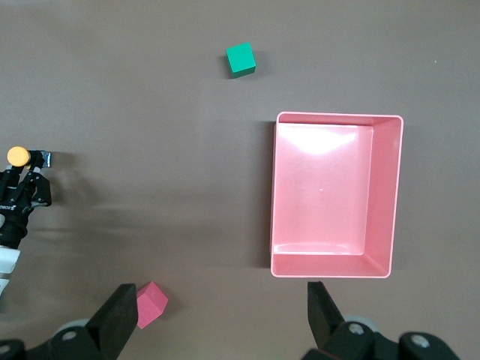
Which of the pink cube at (152,300) or the green cube at (241,58) would a wiper moving upward from the image's bottom border reach sooner? Answer: The pink cube.
If the green cube at (241,58) were shoved straight toward the pink cube at (152,300), which way would it slide in the camera's view, left or right? Answer: Left.
If this photo were rotated a quarter turn counterclockwise, would the pink cube at (152,300) end up above or below the green cube at (241,58)? Answer: Below.
